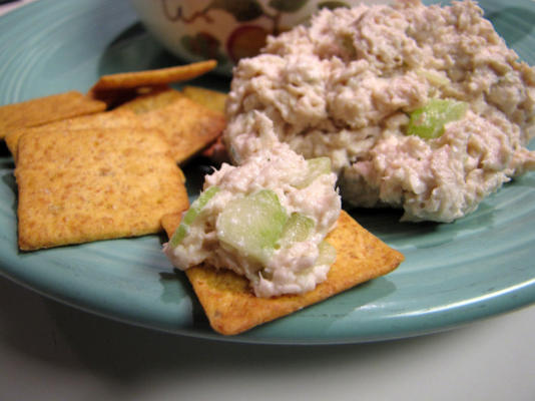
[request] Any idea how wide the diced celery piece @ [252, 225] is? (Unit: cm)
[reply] 1.4 cm
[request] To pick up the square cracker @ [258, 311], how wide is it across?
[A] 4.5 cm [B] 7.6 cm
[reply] A
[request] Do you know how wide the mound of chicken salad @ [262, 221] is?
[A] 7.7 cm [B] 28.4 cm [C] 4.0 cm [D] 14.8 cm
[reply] C
